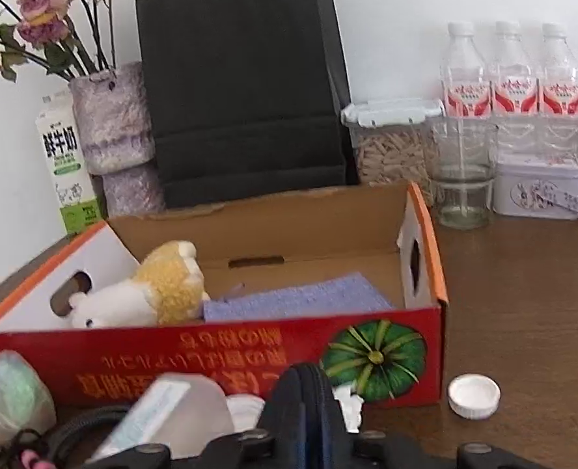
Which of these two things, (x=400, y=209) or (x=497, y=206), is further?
(x=497, y=206)

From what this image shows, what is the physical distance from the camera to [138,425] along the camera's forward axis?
7.75 inches

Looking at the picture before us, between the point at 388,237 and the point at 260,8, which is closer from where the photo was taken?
the point at 388,237

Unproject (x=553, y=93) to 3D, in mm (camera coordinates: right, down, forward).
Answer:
(327, -188, 528)

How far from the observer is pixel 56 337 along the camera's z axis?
28.5 cm

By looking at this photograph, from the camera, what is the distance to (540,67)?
53.7cm

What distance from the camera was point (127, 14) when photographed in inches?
27.20

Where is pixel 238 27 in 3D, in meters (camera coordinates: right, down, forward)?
(-0.063, -0.255, 0.555)

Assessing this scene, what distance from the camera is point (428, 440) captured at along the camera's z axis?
24.1 cm

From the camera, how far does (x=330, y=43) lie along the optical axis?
557 mm

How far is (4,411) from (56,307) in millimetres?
143

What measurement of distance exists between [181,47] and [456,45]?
0.347m

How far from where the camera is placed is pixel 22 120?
825 mm

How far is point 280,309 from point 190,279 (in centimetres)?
7.7

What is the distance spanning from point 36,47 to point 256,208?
1.598ft

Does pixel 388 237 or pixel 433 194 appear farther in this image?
pixel 433 194

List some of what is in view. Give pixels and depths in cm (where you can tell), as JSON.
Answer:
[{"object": "clear plastic jar", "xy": [173, 414]}, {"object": "plush toy", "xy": [144, 293], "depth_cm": 37.0}, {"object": "white cap", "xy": [474, 395], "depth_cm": 25.5}, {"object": "dark navy zip pouch", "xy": [306, 427]}, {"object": "purple cloth", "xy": [303, 296], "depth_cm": 39.6}, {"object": "box", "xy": [245, 355], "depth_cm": 26.3}]

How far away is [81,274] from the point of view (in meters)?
0.440
